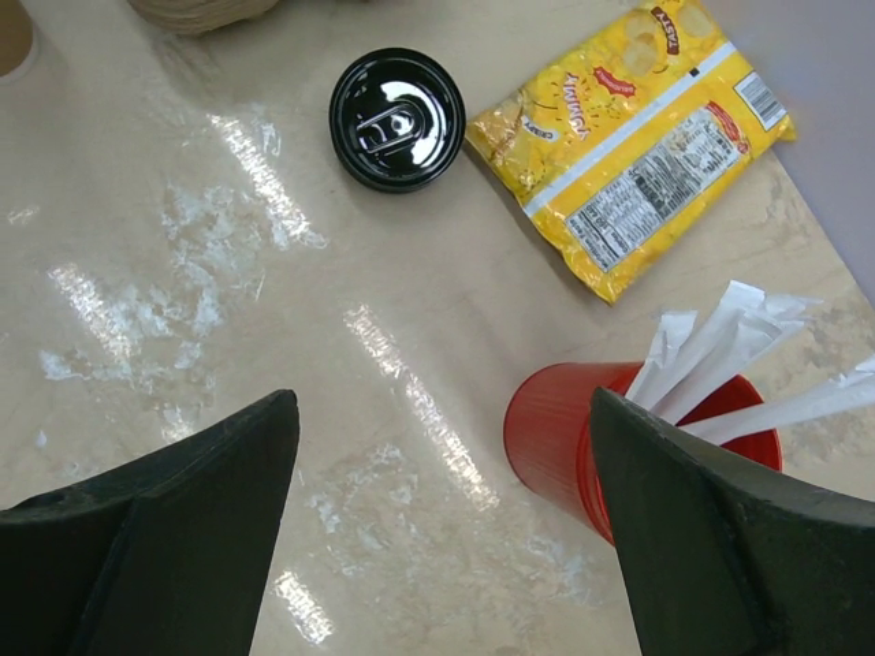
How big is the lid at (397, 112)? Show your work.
Real size: about 9.3 cm
Opposite edges: (397, 48), (397, 192)
Size in the image = 192 - 48 = 144 px
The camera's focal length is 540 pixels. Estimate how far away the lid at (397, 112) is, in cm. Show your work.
Depth = focal length * real size / size in the image = 540 * 9.3 / 144 = 34.9 cm
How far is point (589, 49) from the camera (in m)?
0.405
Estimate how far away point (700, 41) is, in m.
0.419
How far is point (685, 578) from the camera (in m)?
0.090
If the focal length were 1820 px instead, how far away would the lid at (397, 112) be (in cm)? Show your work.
Depth = focal length * real size / size in the image = 1820 * 9.3 / 144 = 117.5 cm
